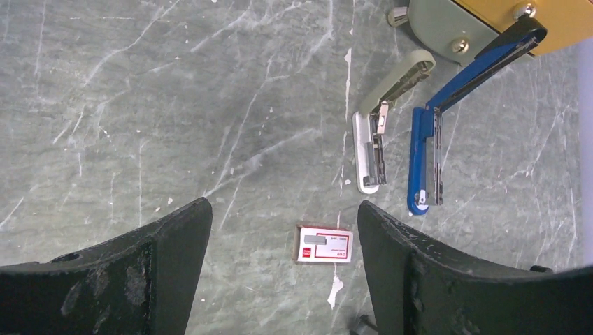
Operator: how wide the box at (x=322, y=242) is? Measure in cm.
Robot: 3.8 centimetres.
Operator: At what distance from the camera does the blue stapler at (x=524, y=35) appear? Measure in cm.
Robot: 31.9 centimetres.
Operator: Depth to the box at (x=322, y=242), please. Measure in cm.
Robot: 33.7 centimetres.
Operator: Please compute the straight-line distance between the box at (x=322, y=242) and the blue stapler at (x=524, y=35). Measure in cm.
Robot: 31.2 centimetres.
